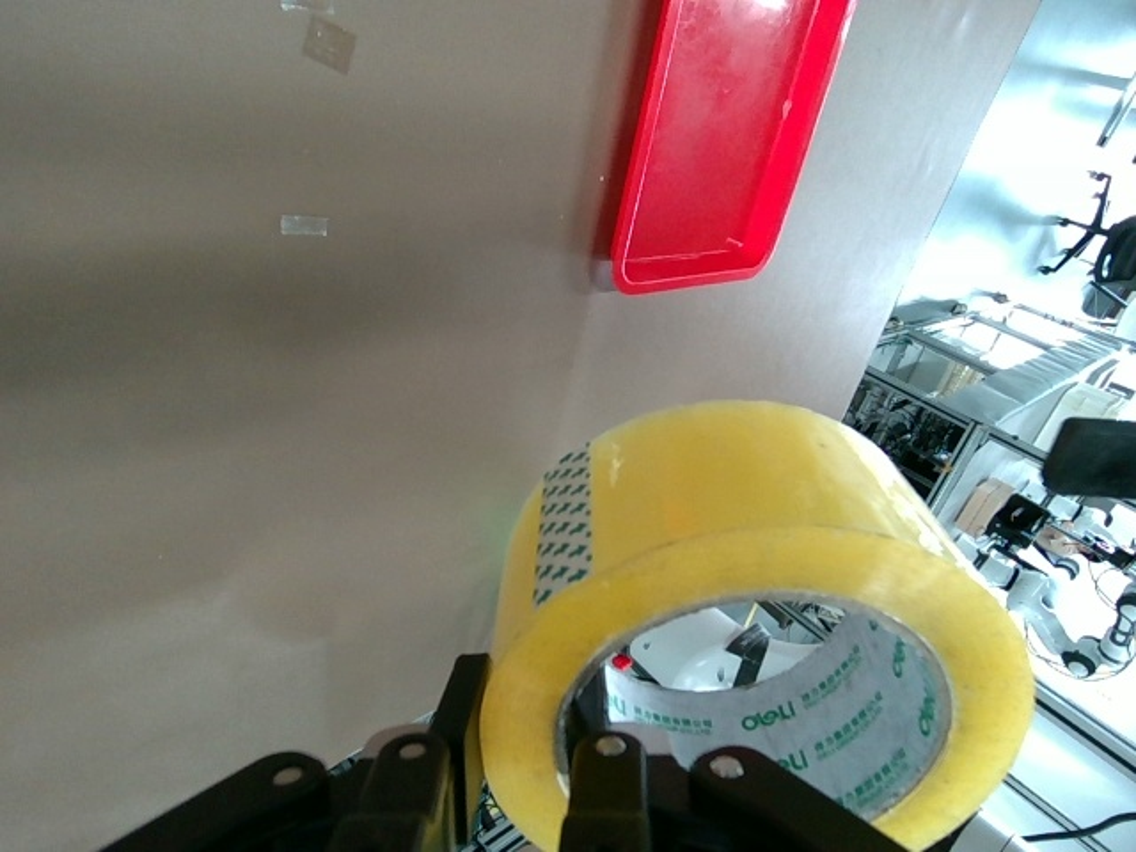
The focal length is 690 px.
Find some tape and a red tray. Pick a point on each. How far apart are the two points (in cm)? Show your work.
Tape: at (707, 504), depth: about 12.1 cm
Red tray: at (739, 78), depth: about 67.0 cm
Difference in the image plane: about 38.6 cm
Depth difference = 67.0 - 12.1 = 54.9 cm
Distance = sqrt(difference in the image plane^2 + depth difference^2) = sqrt(38.6^2 + 54.9^2) = 67.1 cm
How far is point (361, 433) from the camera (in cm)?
58.8
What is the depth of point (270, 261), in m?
0.463
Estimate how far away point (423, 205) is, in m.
0.516
